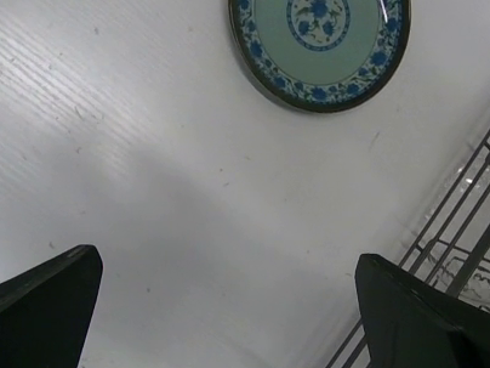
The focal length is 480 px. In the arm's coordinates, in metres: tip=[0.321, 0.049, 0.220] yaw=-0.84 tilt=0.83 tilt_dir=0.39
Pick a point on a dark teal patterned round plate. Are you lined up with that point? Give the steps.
Dark teal patterned round plate: pixel (318, 7)
Going straight down, the gripper lands at: (139, 198)
Offset right in the image ~ 0.137 m
Offset up in the image ~ 0.143 m
Image right, in the arm's axes = (cos(yaw), sin(yaw)) = (cos(-0.84), sin(-0.84)) = (0.667, -0.745)
Image up, in the arm's axes = (-sin(yaw), cos(yaw)) = (0.745, 0.667)
Move = offset right * image right + offset up * image up = 0.137 * (0.667, -0.745) + 0.143 * (0.745, 0.667) = (0.198, -0.007) m
Goal = tip + move = (0.321, 0.049) + (0.198, -0.007) = (0.519, 0.042) m
Distance to move = sqrt(0.198**2 + (-0.007)**2) = 0.198 m
Lined up (within 0.02 m)? 0.198 >= 0.02, so no
